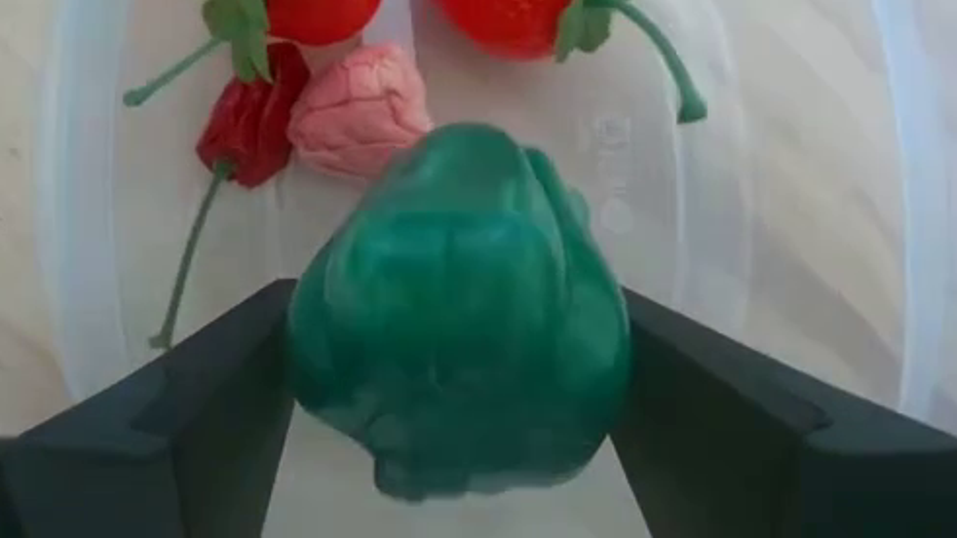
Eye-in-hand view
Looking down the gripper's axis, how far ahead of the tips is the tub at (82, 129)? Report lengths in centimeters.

4.0

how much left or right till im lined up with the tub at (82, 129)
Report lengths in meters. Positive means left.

0.079

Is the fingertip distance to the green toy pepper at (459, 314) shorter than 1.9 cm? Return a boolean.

False

